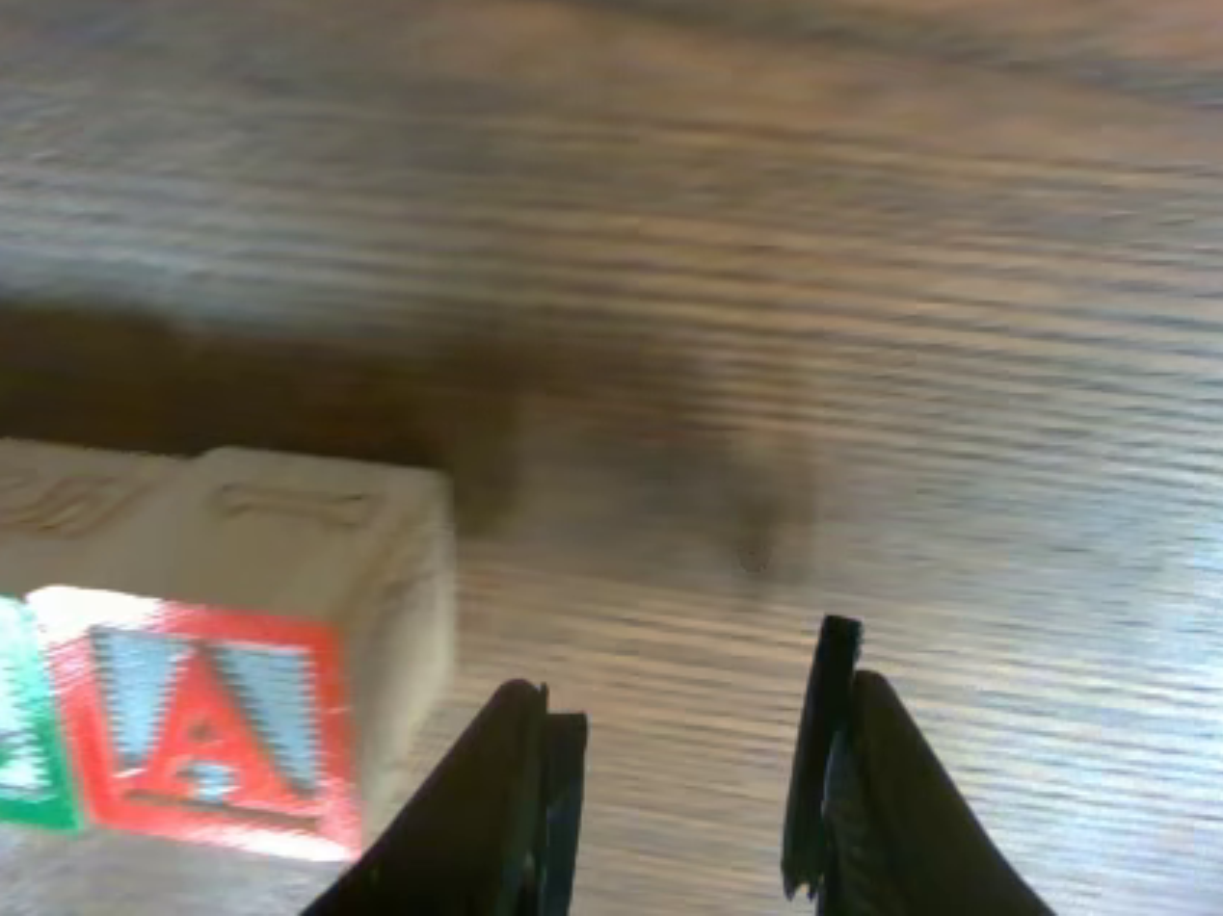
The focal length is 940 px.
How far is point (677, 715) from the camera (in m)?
0.12
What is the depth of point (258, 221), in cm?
10.1
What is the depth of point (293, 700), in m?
0.09
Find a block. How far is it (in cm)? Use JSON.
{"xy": [250, 645], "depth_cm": 8.7}
